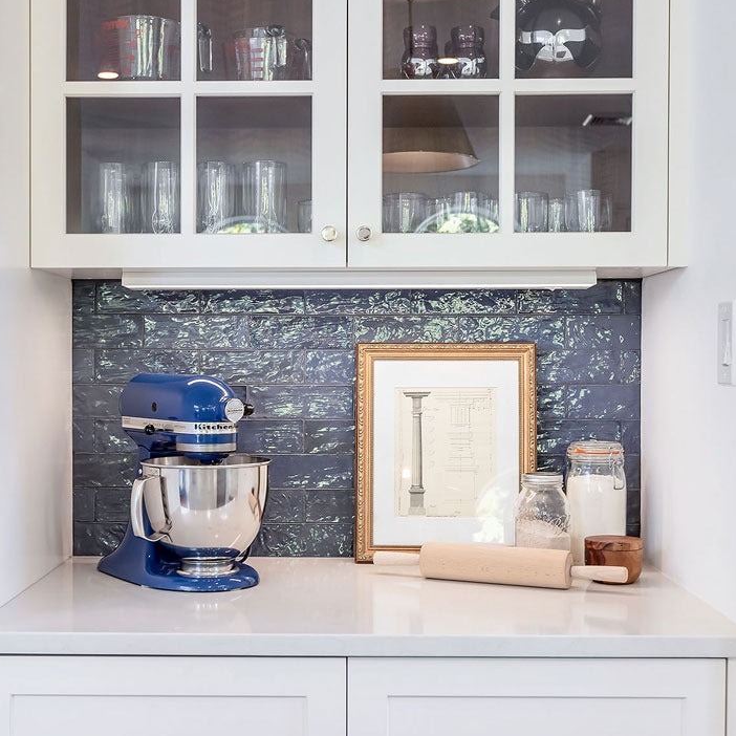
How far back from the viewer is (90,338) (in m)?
2.09

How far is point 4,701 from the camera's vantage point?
1.49 m

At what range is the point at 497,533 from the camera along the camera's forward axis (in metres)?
2.02

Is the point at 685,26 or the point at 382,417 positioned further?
the point at 382,417

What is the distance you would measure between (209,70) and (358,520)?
95 centimetres

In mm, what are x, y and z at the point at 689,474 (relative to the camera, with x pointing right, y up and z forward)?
(593, -196, 1767)

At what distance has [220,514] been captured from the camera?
171 centimetres

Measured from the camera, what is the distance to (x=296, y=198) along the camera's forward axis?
1.77m

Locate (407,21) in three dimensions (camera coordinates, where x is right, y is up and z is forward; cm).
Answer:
(7, 64, 176)

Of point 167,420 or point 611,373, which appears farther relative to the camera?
point 611,373

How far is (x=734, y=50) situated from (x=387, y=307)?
872mm

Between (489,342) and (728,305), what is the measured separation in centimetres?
62

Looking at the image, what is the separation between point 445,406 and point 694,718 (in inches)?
31.8

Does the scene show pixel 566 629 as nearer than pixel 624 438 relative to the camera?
Yes

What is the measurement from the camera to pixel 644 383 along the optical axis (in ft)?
6.77

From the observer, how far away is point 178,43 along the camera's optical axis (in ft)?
5.78

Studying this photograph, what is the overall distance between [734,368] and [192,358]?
1124mm

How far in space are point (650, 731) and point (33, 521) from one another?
1.15 meters

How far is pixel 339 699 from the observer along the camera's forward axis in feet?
4.84

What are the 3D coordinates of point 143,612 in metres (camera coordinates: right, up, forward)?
(-0.37, -0.41, 1.60)

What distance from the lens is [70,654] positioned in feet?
4.85

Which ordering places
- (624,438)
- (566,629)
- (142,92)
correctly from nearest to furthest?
(566,629) < (142,92) < (624,438)

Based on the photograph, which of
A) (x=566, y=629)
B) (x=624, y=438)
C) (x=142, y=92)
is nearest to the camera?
(x=566, y=629)
